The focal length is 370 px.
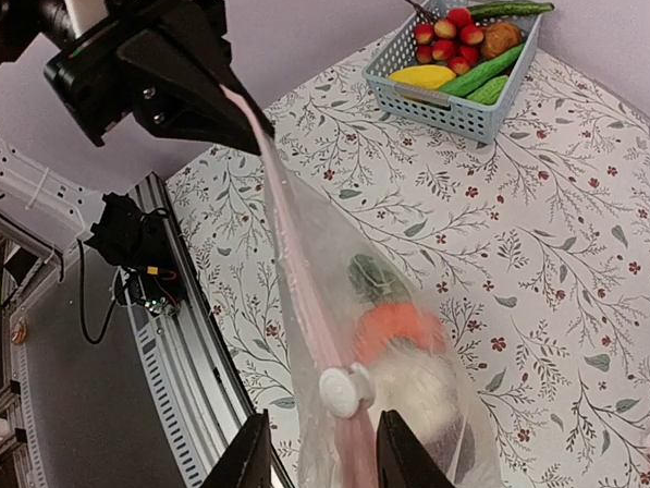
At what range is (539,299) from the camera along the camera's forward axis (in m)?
0.369

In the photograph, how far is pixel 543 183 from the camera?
42.7 cm

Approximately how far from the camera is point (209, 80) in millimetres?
144

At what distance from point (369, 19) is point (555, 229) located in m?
0.575

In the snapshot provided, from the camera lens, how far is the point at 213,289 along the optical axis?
20.24 inches

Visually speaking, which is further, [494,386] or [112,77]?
[494,386]

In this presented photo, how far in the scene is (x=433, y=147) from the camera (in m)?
0.507

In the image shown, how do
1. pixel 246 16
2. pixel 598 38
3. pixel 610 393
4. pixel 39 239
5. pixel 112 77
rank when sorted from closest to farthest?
pixel 112 77 → pixel 610 393 → pixel 598 38 → pixel 246 16 → pixel 39 239

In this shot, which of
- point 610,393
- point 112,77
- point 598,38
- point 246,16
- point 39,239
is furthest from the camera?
point 39,239

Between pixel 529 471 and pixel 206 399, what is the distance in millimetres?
394

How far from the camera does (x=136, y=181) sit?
0.696 m

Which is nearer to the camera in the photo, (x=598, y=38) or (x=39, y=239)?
(x=598, y=38)

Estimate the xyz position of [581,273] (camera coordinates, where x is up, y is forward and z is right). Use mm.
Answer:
(-36, 362, 300)

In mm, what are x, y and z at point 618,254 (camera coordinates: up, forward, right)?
(-14, 353, 356)

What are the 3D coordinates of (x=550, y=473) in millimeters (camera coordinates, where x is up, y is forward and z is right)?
(-235, 282, 231)

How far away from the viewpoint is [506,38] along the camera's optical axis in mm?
492

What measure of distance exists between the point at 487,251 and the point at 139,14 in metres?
0.413

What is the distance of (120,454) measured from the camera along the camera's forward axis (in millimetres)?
435

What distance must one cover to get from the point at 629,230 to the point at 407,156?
32.7cm

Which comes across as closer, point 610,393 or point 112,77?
point 112,77

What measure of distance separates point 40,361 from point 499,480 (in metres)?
0.798

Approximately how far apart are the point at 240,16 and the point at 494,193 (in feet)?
1.687

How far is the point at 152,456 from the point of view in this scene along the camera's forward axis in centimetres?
42.0
